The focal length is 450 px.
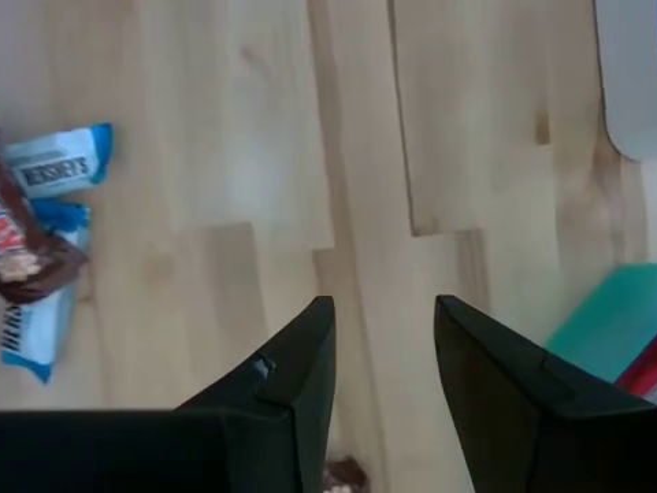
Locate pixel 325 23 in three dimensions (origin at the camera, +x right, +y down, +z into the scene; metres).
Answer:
(-0.002, -0.120, 0.239)

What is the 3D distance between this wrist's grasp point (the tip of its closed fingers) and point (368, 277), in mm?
145

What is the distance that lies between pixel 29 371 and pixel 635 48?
0.361 metres

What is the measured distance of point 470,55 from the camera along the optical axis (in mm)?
244

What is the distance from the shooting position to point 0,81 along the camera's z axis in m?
0.234

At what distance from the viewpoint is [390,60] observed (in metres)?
0.242

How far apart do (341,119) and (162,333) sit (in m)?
0.153

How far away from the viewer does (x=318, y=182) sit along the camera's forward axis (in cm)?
24.7

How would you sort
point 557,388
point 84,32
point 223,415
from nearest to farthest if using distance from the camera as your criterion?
point 223,415, point 557,388, point 84,32

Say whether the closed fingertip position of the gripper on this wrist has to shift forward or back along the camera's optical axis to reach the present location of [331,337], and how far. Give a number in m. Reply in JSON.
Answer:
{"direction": "back", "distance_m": 0.023}

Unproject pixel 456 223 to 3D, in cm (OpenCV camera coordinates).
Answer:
(7.4, -1.3, 25.3)

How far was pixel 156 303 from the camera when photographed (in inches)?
9.80

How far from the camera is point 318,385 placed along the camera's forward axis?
0.241 ft

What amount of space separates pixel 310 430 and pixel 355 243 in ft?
0.612

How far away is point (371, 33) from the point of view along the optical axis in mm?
240

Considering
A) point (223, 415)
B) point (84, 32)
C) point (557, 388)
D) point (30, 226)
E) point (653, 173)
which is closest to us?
point (223, 415)

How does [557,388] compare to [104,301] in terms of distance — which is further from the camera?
[104,301]

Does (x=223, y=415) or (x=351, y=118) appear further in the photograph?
(x=351, y=118)

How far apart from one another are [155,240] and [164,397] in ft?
0.290

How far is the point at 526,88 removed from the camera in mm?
247

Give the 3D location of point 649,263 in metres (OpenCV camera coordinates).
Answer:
(0.185, 0.010, 0.245)

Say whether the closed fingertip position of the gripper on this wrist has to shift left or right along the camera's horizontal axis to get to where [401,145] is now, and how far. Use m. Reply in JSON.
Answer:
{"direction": "right", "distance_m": 0.024}

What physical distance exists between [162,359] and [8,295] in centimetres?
7.9

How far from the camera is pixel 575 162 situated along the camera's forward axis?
9.94 inches

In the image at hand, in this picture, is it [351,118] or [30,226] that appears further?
[351,118]

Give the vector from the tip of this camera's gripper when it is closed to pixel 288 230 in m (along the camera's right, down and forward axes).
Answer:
(-0.039, -0.027, 0.140)
